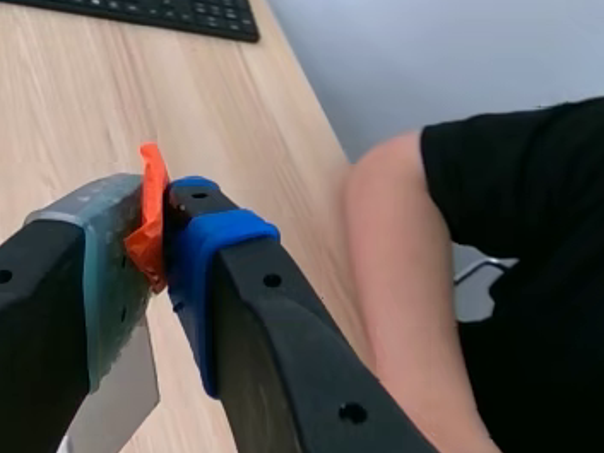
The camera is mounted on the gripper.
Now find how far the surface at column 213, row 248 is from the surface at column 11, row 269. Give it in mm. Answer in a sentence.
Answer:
Taking depth into account, the surface at column 11, row 269 and the surface at column 213, row 248 are 29 millimeters apart.
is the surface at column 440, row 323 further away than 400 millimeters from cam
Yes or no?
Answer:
Yes.
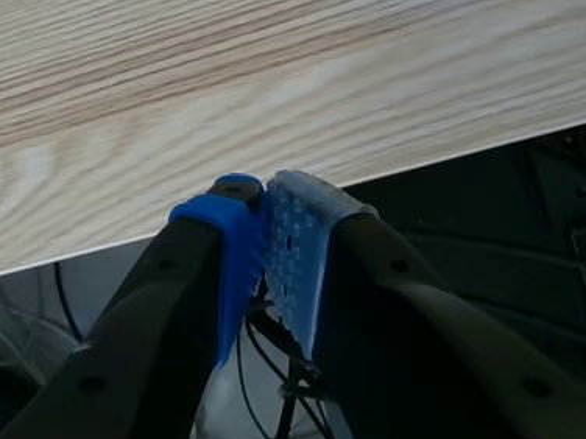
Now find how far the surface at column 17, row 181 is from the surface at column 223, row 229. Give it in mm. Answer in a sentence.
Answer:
Taking depth into account, the surface at column 223, row 229 and the surface at column 17, row 181 are 96 millimeters apart.
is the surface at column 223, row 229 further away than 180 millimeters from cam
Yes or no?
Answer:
No.
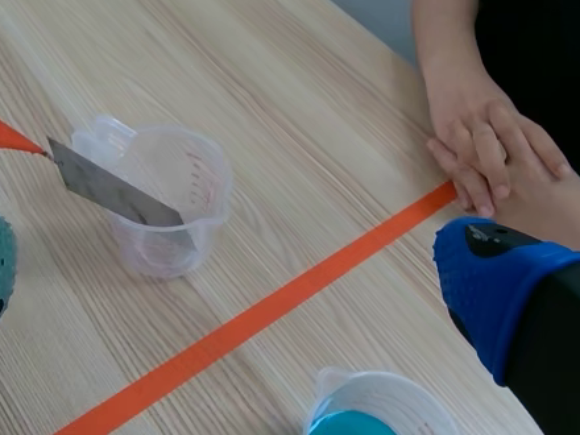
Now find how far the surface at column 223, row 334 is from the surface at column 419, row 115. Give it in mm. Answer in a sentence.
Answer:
Taking depth into account, the surface at column 419, row 115 and the surface at column 223, row 334 are 341 millimeters apart.
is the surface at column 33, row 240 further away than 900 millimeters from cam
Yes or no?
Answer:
No.
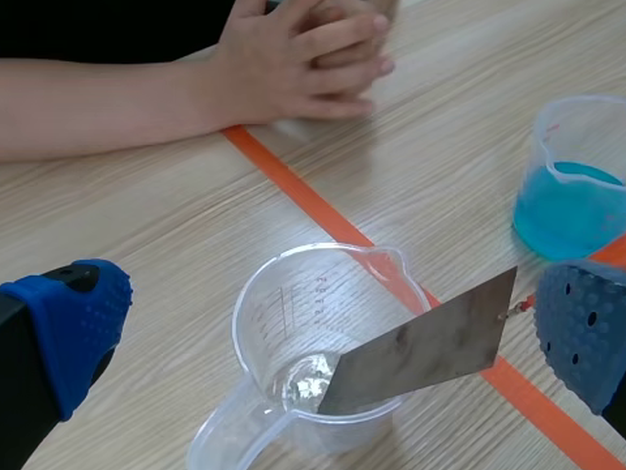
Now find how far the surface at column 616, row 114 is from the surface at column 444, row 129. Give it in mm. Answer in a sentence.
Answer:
Taking depth into account, the surface at column 444, row 129 and the surface at column 616, row 114 are 142 millimeters apart.
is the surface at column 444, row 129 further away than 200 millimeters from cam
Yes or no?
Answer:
Yes.
